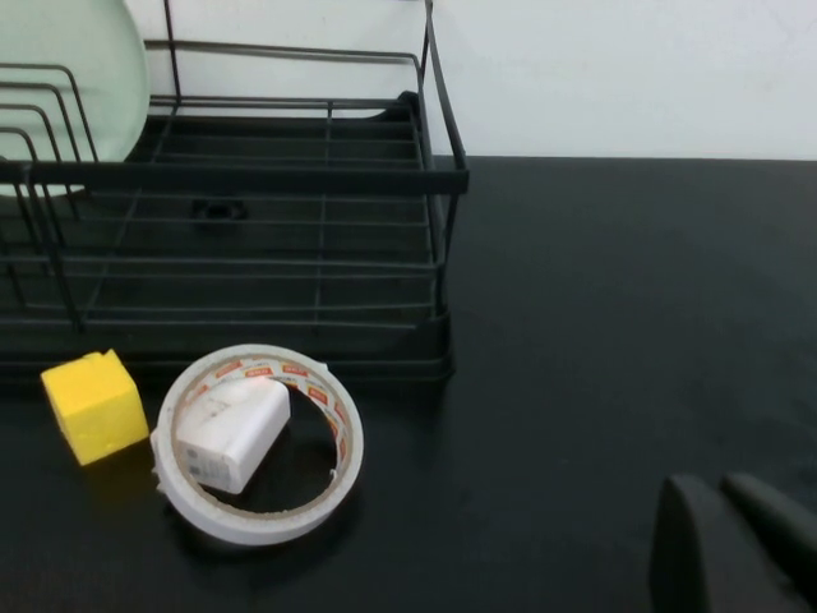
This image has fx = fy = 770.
**Question:** If you read the image row by row starting at the top edge, which of the tape roll or the yellow cube at pixel <95, 399> comes up first?
**Answer:** The yellow cube

**Question:** The tape roll is smaller than the yellow cube at pixel <95, 399> in real life: false or true?
**Answer:** False

**Question:** Does moving the tape roll a short way to the left in the image take it farther from the yellow cube at pixel <95, 399>?
**Answer:** No

**Question:** Viewed in portrait after a clockwise quarter-turn, does the tape roll lie toward the bottom or top?
**Answer:** Top

**Question:** Suppose the plate at pixel <89, 37> gets nudged to the left in the picture; would it end up more centred?
**Answer:** No

**Question:** From one position equally far from both, which of the yellow cube at pixel <95, 399> or the tape roll would only fit entirely in the frame at a wider zoom?
**Answer:** The tape roll

